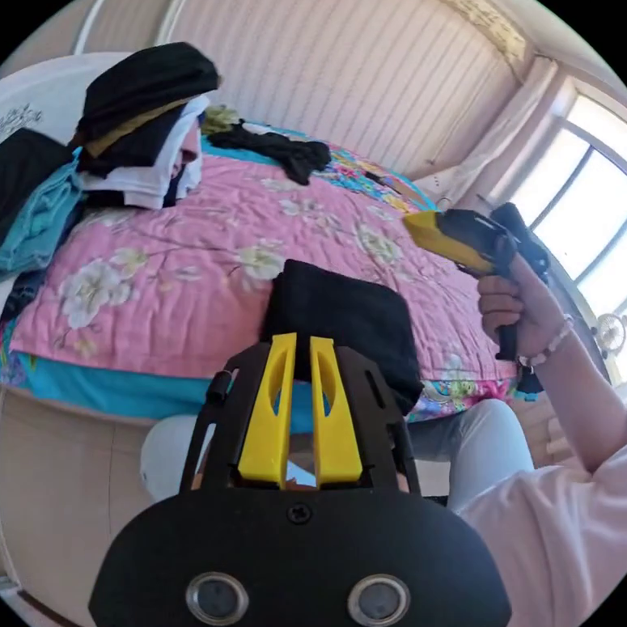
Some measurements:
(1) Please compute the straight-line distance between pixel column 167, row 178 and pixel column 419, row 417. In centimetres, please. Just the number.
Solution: 68.7
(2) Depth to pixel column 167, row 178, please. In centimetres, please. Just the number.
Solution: 33.7
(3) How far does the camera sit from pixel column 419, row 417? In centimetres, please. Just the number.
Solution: 41.1
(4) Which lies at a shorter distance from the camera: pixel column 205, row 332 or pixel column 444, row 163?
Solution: pixel column 205, row 332
